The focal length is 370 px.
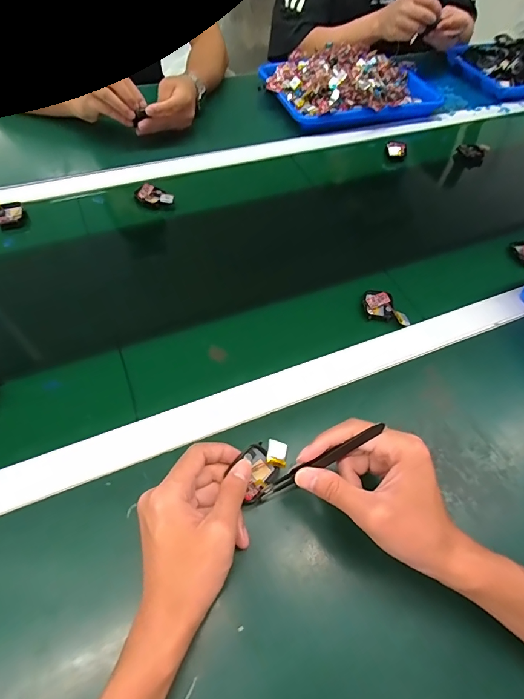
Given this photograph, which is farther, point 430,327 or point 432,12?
point 432,12

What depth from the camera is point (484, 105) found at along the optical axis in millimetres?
805

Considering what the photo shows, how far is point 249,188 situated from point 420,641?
2.322 ft

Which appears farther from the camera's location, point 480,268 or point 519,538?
point 480,268

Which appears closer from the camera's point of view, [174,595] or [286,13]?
[174,595]

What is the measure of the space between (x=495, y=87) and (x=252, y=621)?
1.078m

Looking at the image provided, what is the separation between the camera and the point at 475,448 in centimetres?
38.3

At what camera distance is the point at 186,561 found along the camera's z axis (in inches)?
10.02

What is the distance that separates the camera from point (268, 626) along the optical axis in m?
0.296

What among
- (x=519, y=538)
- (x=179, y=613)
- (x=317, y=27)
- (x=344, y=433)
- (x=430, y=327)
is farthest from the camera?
(x=317, y=27)

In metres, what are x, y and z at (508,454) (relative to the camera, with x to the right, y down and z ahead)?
(0.254, 0.108, 0.384)

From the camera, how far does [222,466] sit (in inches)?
12.92

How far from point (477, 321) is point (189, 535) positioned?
0.459 m

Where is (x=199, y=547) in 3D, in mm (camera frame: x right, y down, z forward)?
(-44, 138, 259)

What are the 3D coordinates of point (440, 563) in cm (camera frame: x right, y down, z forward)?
(12.6, 15.0, 26.3)

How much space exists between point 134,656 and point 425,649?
0.748 feet

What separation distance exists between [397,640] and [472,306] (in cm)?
40.2

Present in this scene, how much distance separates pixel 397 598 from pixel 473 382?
242mm

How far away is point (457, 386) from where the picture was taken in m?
0.422

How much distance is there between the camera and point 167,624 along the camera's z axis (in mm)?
244

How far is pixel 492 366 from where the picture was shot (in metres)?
0.441

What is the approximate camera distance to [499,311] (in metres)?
0.504

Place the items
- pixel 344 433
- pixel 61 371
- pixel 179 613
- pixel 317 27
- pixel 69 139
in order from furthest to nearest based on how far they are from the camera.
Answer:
pixel 317 27
pixel 69 139
pixel 61 371
pixel 344 433
pixel 179 613
